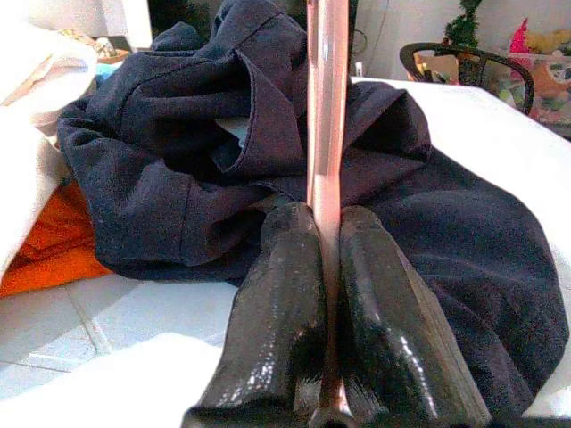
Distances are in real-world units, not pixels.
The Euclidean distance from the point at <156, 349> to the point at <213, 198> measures 68mm.
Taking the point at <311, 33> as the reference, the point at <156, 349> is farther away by 69mm.
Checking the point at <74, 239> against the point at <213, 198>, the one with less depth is the point at <213, 198>.
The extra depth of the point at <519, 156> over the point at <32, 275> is 215mm.
